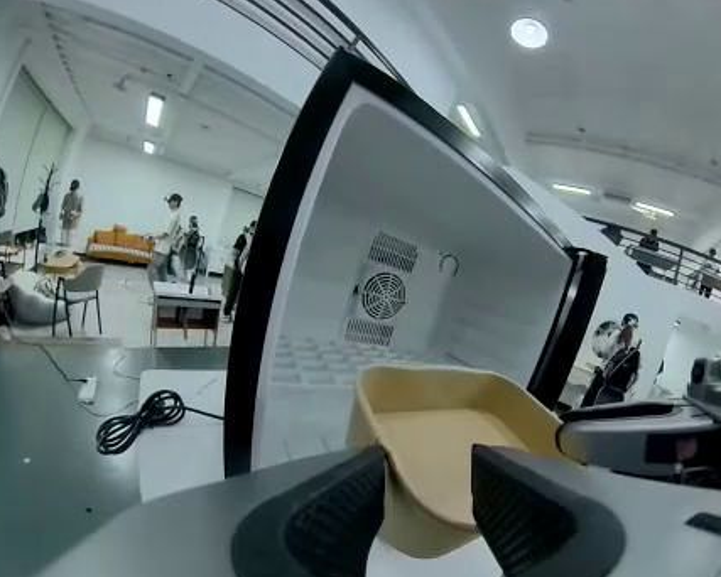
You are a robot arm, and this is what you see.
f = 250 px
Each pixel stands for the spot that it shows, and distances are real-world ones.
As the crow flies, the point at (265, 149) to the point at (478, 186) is 4.11 meters.
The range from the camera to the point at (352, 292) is 0.42 meters.
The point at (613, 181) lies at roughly 3.54 meters from the camera.
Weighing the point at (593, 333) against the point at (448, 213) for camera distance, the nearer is the point at (448, 213).
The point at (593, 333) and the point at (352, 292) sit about 3.77 meters from each other.
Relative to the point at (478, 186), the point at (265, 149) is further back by 3.33 meters.
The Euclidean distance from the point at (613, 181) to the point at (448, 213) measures 6.38 meters.
